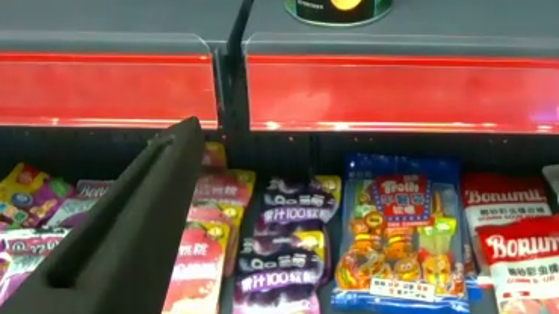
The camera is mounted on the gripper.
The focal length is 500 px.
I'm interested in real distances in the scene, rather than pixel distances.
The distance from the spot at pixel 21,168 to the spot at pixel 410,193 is 0.547 m.
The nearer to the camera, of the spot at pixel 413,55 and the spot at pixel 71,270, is the spot at pixel 71,270.
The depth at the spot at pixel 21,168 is 0.759 m.
